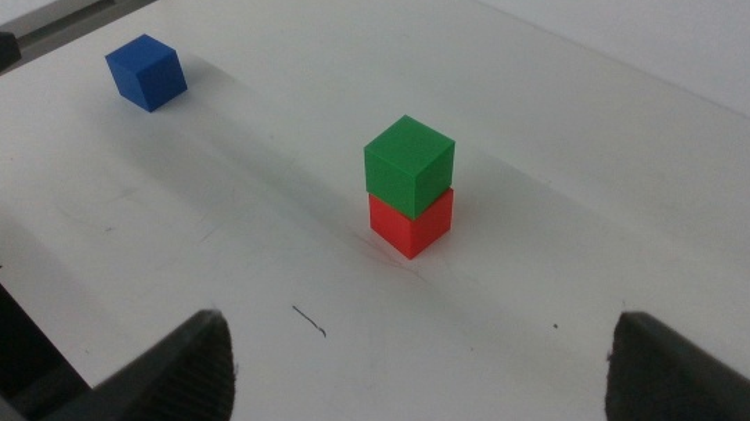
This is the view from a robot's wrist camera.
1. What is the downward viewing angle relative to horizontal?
52 deg
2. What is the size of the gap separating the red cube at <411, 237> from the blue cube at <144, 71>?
26.4 cm
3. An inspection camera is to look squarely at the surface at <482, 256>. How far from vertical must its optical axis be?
0 deg
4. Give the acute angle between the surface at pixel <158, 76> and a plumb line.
4 deg
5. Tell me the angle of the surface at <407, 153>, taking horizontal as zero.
1 deg
